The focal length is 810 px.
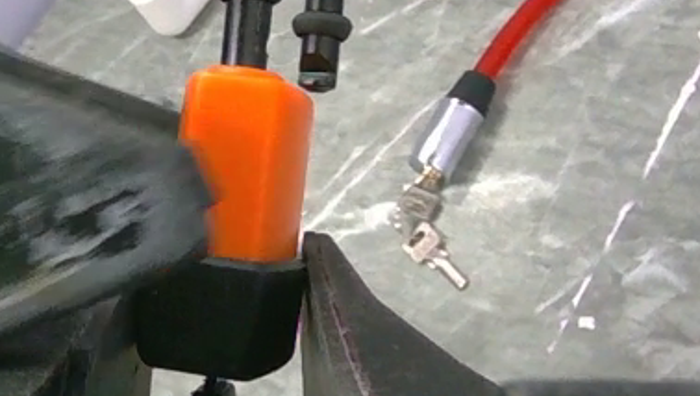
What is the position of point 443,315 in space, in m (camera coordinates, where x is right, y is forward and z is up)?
(0.044, 0.402, -0.057)

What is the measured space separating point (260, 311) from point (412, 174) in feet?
1.10

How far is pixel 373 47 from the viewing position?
499 millimetres

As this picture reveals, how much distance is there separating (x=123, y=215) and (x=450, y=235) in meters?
0.34

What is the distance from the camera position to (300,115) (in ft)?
0.38

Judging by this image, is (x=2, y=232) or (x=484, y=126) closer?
(x=2, y=232)

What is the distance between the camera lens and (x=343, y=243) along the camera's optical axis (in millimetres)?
443

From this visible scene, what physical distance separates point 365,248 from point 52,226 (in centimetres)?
35.5

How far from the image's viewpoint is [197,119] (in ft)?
0.36

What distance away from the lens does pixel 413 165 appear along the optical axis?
0.43 metres

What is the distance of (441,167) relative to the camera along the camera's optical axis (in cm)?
42.1

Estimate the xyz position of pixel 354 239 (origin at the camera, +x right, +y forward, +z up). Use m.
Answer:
(0.001, 0.441, -0.022)

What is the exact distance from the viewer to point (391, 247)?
16.95 inches

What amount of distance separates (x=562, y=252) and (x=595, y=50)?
11.6cm

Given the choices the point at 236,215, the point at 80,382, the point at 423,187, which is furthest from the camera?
the point at 423,187

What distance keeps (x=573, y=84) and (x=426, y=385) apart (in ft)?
1.24

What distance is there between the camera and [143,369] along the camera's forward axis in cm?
11.1

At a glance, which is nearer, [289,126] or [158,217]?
[158,217]

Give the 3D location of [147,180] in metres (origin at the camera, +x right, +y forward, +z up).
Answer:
(-0.022, 0.085, 0.002)

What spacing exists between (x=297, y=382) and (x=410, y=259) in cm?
8.5

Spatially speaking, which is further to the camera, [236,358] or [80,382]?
[236,358]

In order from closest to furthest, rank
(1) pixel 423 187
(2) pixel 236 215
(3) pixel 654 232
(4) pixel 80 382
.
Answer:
(4) pixel 80 382
(2) pixel 236 215
(3) pixel 654 232
(1) pixel 423 187

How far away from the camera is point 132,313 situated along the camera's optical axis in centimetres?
11.1
